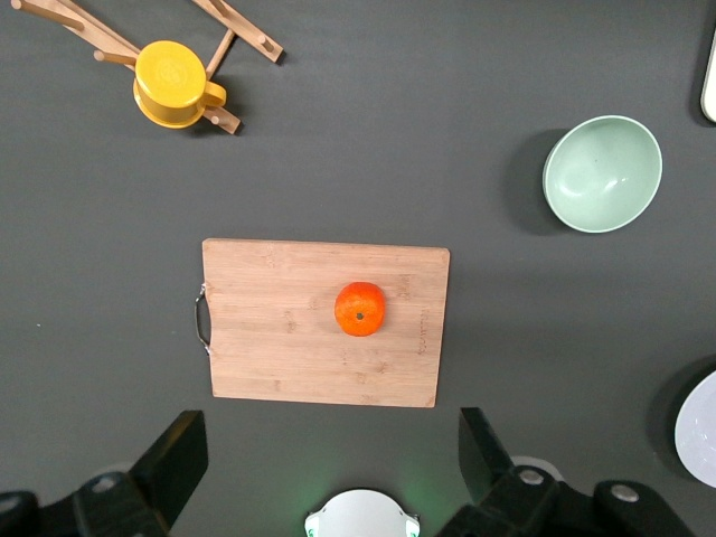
Horizontally, the yellow cup is offset from the gripper to the left.
The forward distance from the fingertips along the gripper's axis to the orange is 378 mm.
The depth of the yellow cup is 439 mm.
Relative to where the jaws point in the wrist view, the yellow cup is 222 mm up.
